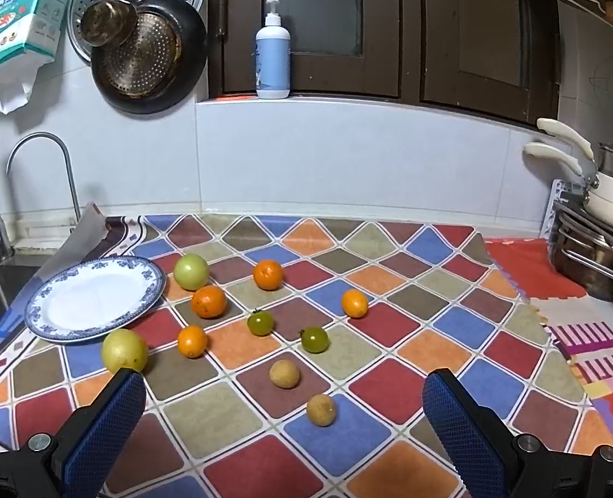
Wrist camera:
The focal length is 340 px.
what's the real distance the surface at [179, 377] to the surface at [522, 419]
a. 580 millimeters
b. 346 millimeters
b.
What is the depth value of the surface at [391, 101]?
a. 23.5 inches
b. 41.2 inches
a.
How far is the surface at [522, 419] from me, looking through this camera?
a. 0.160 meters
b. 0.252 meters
b.
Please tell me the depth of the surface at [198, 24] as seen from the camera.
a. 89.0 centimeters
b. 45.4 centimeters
b.
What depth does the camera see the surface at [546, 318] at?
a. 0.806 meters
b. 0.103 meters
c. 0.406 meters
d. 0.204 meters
c.
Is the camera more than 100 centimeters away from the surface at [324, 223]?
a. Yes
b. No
b.
